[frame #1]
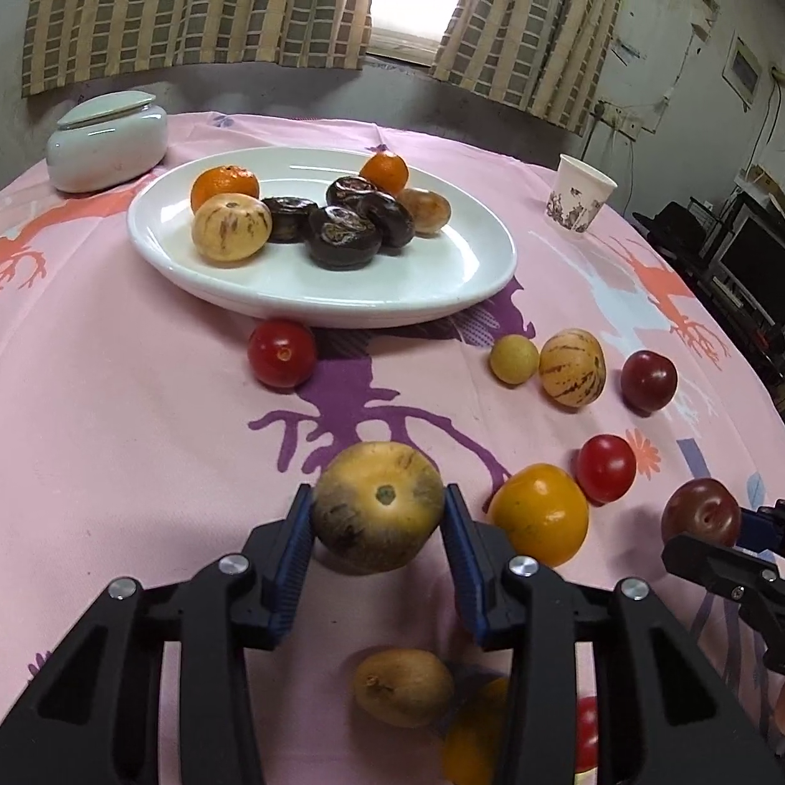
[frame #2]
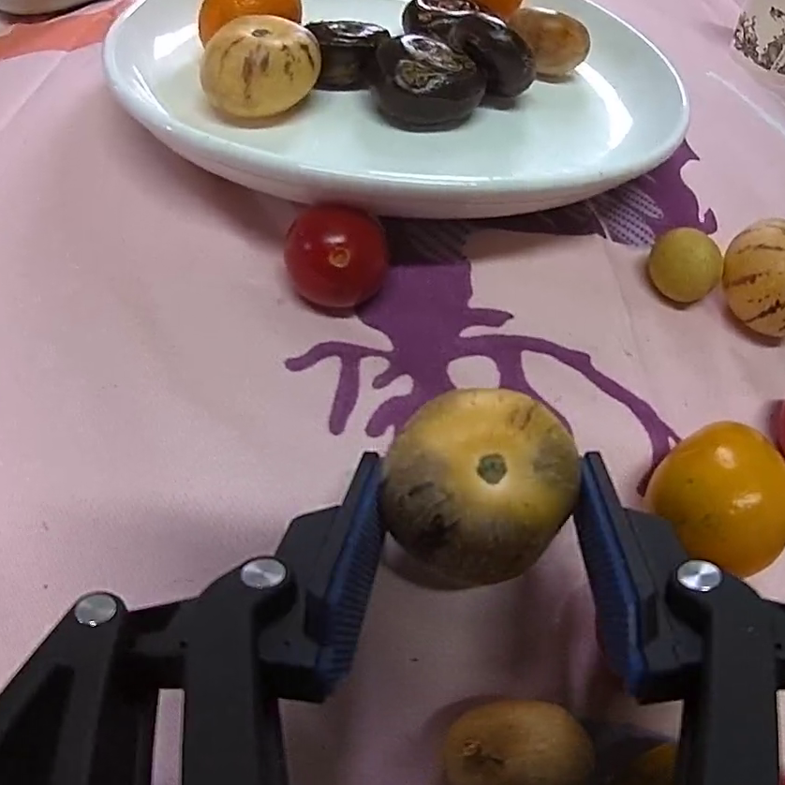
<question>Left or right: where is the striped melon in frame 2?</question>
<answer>right</answer>
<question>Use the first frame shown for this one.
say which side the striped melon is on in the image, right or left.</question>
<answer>right</answer>
